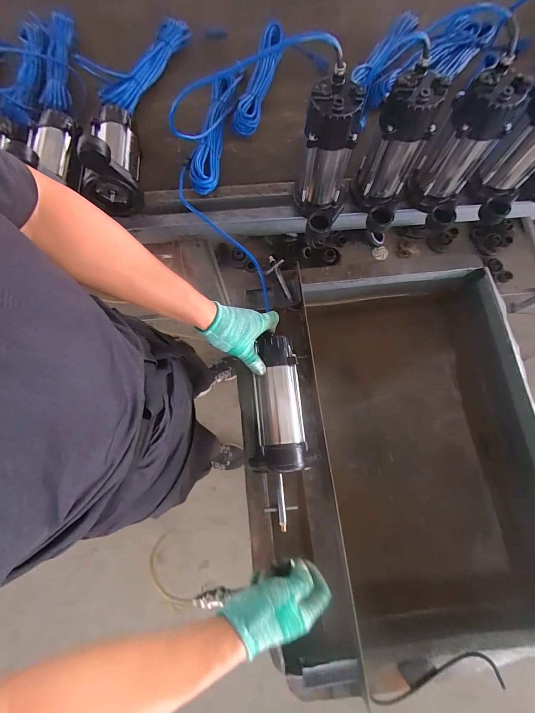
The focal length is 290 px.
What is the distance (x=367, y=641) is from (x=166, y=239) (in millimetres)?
944

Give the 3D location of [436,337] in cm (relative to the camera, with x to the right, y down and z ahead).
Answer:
(40.2, -4.5, 68.8)

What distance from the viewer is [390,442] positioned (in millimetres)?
738

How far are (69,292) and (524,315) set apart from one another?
1825 millimetres

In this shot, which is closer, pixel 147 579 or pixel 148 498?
pixel 148 498

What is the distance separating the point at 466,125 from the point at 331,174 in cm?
23.3

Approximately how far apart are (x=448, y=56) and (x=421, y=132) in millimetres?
481

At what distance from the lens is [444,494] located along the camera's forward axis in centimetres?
68.6

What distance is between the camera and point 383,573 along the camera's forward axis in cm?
67.5

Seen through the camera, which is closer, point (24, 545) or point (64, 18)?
point (24, 545)

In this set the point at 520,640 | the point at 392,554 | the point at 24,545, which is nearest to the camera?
the point at 24,545

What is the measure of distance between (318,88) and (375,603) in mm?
1021

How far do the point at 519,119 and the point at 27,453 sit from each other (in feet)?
2.964

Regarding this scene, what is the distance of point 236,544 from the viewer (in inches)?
46.13

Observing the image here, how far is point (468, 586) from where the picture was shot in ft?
1.976

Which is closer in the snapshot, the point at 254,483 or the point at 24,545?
the point at 24,545

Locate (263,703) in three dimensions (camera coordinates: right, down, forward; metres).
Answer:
(-0.013, 1.221, 1.014)

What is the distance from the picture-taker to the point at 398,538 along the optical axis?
0.698 metres

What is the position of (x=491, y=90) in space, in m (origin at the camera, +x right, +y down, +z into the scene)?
(0.368, -0.437, 0.474)

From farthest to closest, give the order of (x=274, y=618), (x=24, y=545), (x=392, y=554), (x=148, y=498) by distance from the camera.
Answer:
1. (x=392, y=554)
2. (x=148, y=498)
3. (x=274, y=618)
4. (x=24, y=545)

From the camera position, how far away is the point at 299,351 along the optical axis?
611 millimetres

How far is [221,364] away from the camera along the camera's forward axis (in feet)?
4.438

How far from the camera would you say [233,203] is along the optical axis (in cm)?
69.5
